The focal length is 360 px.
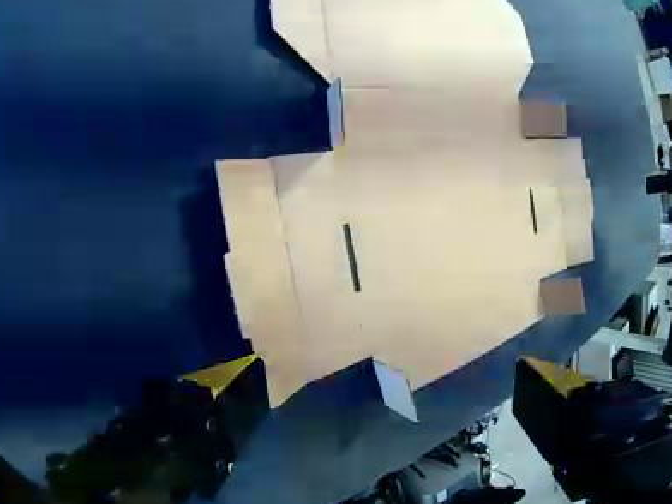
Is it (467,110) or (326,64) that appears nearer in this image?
(326,64)

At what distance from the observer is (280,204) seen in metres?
0.205

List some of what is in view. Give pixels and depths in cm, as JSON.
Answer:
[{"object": "flat box", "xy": [424, 225], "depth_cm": 24.7}]

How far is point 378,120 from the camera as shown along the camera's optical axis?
0.227 metres

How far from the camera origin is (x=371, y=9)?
0.218 m

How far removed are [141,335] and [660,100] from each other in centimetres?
437.7

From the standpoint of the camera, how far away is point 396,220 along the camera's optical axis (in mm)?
238

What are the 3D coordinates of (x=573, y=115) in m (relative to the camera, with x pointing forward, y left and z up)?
(0.329, -0.269, 0.157)

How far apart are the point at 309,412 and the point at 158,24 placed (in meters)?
0.259

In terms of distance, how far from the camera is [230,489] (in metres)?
0.201

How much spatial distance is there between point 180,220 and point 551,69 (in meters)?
0.387

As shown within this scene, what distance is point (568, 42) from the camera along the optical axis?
32.9 centimetres

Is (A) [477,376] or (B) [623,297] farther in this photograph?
(B) [623,297]

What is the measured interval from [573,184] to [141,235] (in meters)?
0.375

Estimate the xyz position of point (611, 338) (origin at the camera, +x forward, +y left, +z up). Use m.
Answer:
(1.231, -1.194, -0.411)

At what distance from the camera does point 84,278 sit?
0.163m

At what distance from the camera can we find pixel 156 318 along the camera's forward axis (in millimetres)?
182

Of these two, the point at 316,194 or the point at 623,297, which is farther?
the point at 623,297
